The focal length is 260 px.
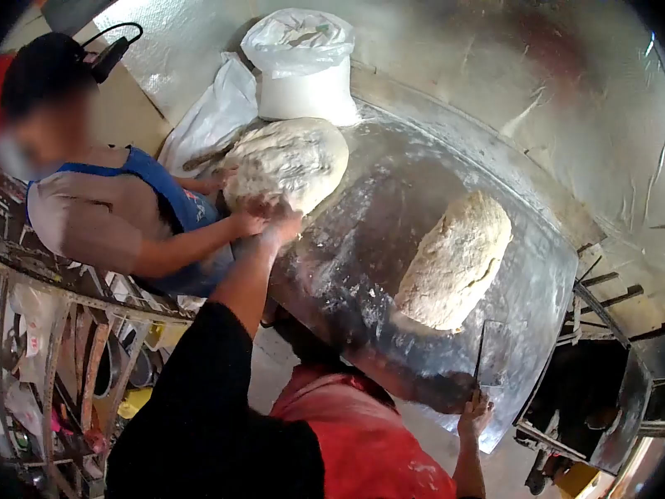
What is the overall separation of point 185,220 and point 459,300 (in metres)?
0.643

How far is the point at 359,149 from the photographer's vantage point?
2.712 ft

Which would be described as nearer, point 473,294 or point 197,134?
point 473,294

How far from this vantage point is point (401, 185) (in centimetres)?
75.2

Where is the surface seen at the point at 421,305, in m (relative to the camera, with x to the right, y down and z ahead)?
(0.196, 0.122, 0.531)

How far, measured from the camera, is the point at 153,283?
51.4cm

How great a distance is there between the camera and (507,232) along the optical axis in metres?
0.578

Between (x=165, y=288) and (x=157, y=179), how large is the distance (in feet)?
0.901

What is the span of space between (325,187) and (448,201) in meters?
0.386

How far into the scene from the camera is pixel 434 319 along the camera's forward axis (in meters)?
0.523

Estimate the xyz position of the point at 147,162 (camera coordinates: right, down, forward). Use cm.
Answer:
(-42.4, -20.3, 45.0)

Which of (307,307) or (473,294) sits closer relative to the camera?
(473,294)

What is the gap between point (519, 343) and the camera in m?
0.563

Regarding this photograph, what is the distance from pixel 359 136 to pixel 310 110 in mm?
199

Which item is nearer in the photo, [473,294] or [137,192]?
[137,192]

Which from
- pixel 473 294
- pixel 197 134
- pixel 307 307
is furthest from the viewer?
pixel 197 134

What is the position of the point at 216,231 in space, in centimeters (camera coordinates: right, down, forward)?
(-25.1, -3.9, 51.6)

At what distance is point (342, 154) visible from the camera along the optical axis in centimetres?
75.7

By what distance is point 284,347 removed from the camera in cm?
126.5

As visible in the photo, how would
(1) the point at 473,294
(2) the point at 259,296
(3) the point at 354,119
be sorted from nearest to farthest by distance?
(2) the point at 259,296 < (1) the point at 473,294 < (3) the point at 354,119

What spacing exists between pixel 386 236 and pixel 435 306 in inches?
10.05

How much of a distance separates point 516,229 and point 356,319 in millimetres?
607

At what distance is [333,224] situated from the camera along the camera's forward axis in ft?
2.403
